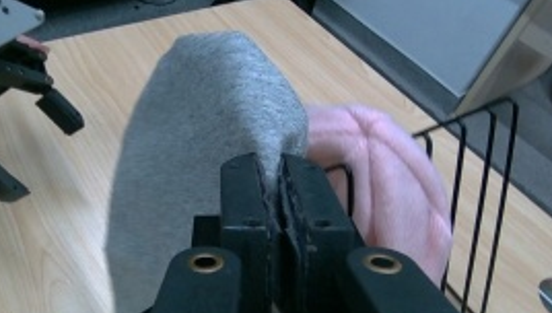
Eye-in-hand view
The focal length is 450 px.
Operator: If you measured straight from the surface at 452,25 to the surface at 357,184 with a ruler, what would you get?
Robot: 4.7 feet
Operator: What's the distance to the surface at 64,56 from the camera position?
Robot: 1.7 feet
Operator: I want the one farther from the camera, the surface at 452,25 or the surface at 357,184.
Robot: the surface at 452,25
